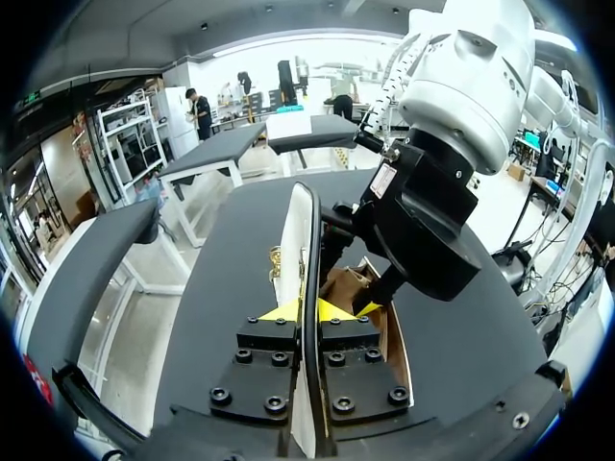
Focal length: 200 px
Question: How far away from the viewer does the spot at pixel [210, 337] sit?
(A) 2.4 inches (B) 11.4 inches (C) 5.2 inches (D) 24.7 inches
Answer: (B) 11.4 inches

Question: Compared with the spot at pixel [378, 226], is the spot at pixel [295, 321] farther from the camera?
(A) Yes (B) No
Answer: (B) No

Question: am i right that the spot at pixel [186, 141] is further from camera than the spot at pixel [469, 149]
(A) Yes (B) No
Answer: (A) Yes

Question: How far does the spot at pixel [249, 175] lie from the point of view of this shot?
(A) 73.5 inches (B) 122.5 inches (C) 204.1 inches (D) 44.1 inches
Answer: (B) 122.5 inches

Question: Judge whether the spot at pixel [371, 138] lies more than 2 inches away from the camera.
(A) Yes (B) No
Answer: (A) Yes

